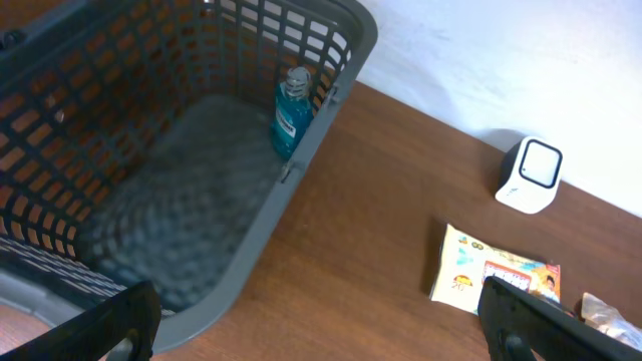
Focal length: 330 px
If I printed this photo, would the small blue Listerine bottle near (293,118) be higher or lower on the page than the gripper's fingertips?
higher
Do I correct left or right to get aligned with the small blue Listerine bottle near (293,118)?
left
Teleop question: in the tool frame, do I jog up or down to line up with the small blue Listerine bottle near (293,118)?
down
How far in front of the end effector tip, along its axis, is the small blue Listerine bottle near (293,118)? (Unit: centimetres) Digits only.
39.2
